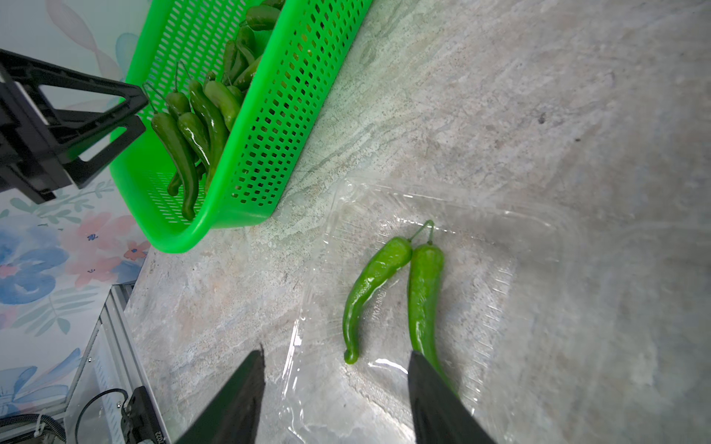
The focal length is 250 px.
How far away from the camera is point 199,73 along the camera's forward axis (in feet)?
1.118

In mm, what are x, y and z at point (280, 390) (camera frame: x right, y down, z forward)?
(-58, 153, 242)

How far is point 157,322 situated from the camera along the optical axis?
37.3 cm

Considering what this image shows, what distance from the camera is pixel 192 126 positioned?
0.237 m

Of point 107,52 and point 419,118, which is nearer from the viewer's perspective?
point 419,118

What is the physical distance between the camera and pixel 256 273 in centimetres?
28.0

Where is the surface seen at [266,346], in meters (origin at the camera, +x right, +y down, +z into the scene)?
(-0.076, 0.120, 0.258)

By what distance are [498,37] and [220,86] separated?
9.29 inches

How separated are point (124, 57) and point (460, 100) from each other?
449 millimetres

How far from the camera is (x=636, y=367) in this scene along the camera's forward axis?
5.12 inches

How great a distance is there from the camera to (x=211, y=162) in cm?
23.4

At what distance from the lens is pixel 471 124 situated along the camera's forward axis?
0.188 metres

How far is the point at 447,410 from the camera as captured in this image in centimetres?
6.4

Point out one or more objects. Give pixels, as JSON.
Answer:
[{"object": "green basket", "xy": [215, 222]}]

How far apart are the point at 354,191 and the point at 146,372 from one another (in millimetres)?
405

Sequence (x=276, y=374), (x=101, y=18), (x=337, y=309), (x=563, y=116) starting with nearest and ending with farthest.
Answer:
(x=563, y=116)
(x=337, y=309)
(x=276, y=374)
(x=101, y=18)

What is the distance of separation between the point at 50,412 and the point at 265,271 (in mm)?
625

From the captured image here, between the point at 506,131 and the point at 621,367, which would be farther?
the point at 506,131
